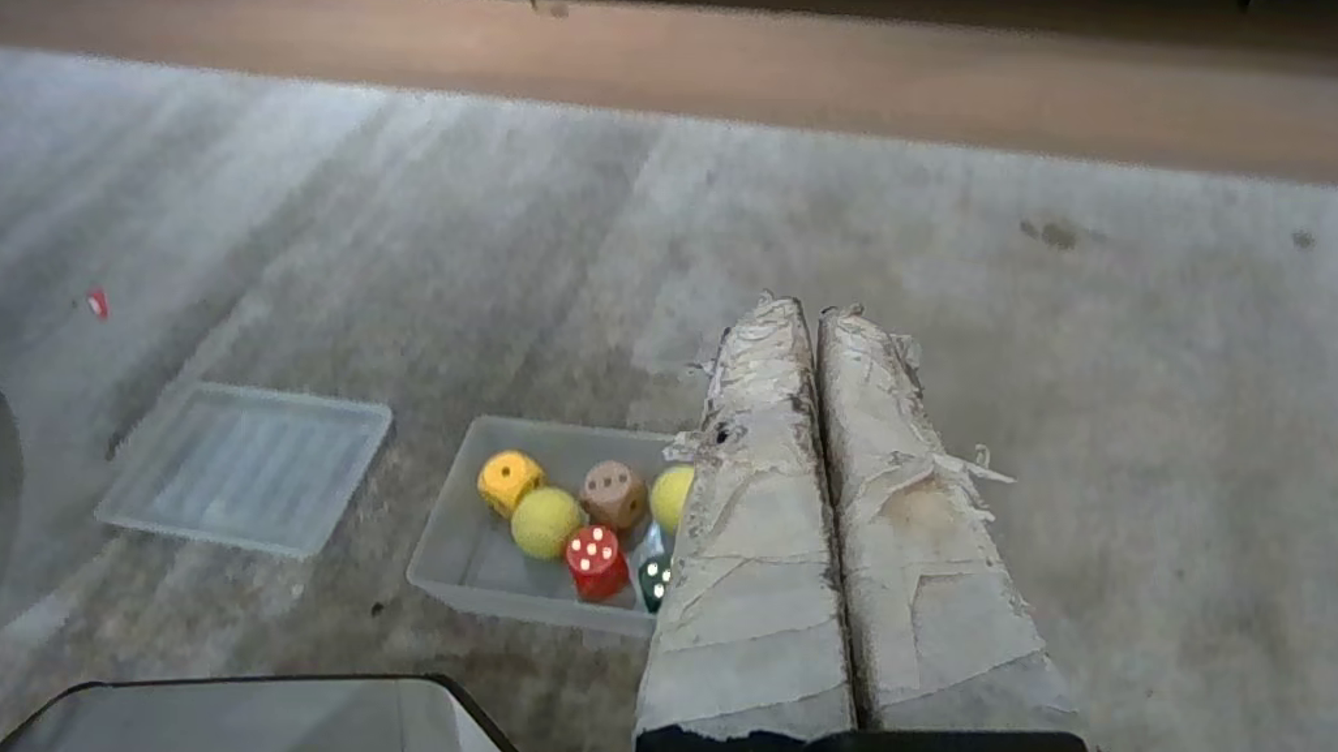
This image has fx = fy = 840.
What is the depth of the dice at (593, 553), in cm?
79.5
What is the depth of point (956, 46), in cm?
131.7
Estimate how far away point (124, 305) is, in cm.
110.0
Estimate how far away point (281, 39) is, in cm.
151.5
